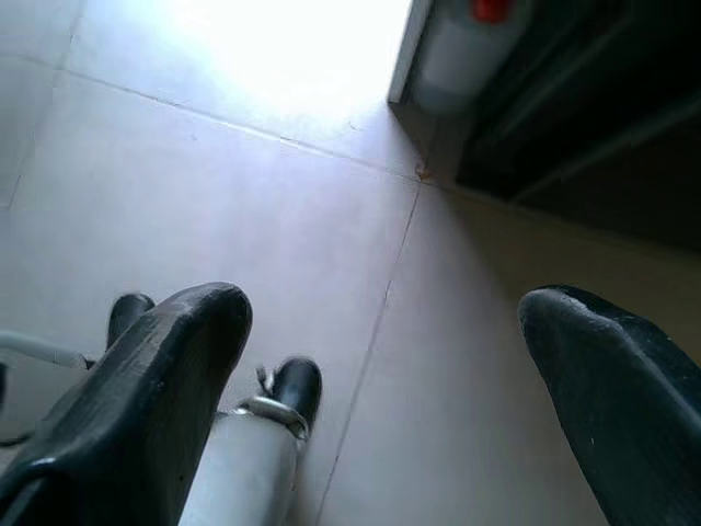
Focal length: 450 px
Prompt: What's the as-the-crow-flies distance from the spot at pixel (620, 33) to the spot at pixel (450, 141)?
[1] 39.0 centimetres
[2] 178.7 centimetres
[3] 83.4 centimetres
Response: [1]

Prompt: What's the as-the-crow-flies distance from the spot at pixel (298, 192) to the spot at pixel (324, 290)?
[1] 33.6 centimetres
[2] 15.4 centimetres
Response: [2]

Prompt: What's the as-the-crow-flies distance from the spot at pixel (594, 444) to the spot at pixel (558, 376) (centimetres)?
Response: 1.5 centimetres

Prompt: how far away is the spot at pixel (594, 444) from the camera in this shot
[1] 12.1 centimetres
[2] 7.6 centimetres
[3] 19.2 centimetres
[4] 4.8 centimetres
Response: [2]

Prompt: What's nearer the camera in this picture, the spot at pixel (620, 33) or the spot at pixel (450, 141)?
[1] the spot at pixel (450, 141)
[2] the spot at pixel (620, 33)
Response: [2]

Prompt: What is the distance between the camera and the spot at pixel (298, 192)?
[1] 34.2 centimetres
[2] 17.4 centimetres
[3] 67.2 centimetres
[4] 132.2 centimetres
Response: [3]

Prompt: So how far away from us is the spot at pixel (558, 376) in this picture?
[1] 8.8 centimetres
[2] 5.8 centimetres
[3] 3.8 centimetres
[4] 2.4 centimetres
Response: [1]

